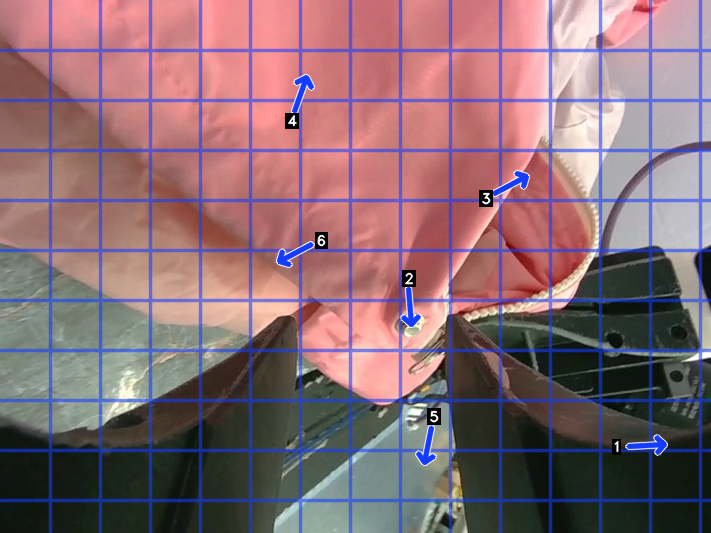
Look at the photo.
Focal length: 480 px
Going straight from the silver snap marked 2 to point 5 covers 61.6 centimetres.
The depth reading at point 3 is 21.9 centimetres.
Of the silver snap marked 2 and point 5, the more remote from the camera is point 5.
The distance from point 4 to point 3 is 11.9 centimetres.
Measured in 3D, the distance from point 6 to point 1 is 13.0 centimetres.
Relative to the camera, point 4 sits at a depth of 14.9 centimetres.
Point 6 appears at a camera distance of 15.8 centimetres.
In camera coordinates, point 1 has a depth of 3.9 centimetres.
